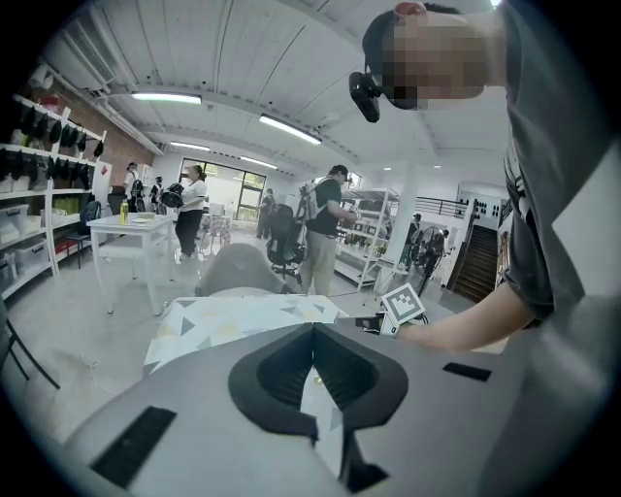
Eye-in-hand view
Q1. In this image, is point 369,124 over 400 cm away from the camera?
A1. No

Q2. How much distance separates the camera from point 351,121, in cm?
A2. About 220.8 cm

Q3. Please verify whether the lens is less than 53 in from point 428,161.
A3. No

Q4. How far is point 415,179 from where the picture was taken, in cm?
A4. About 229.4 cm

